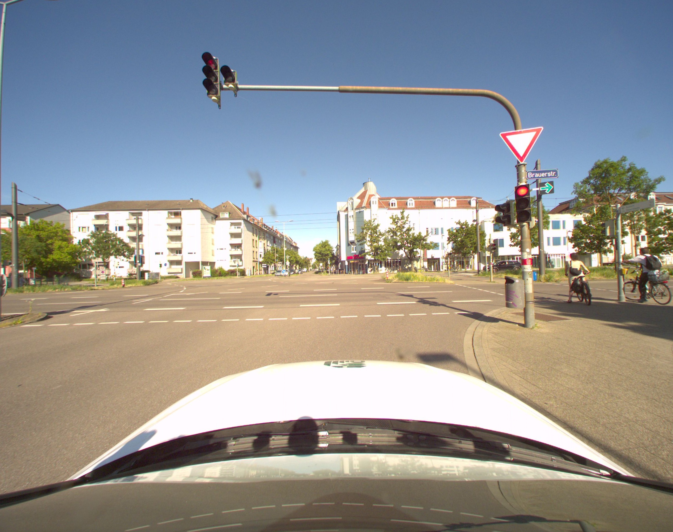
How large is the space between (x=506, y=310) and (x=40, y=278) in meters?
85.0

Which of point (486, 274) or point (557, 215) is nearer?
point (486, 274)

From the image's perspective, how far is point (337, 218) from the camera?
58.4 metres

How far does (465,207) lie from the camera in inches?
2192

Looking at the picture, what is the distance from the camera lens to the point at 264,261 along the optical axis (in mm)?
67246

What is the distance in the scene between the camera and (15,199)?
19325 millimetres

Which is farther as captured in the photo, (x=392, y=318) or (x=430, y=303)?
(x=430, y=303)

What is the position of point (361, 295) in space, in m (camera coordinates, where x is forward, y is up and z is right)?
(12.52, -1.51, 1.01)

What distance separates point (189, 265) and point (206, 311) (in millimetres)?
55849

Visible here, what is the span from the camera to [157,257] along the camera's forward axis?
54.1m

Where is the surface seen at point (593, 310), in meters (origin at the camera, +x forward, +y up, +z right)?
(7.20, -1.29, 7.22)

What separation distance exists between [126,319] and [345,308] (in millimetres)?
6925

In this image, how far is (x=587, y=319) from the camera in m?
6.05

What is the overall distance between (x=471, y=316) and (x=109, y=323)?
34.1 feet

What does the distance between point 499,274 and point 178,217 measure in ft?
195

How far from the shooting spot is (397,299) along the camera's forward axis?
1069 centimetres

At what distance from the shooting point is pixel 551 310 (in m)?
7.41

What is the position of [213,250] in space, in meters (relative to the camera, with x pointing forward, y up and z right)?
(60.60, 3.36, -30.63)

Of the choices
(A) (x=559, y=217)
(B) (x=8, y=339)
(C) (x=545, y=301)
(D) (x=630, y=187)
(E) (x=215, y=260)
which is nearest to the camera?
(B) (x=8, y=339)

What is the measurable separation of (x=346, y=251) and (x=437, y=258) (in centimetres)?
2062

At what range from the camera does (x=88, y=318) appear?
818 cm

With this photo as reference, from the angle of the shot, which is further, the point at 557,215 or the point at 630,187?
the point at 557,215

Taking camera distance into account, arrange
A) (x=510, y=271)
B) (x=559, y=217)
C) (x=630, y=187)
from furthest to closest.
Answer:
(x=559, y=217), (x=510, y=271), (x=630, y=187)
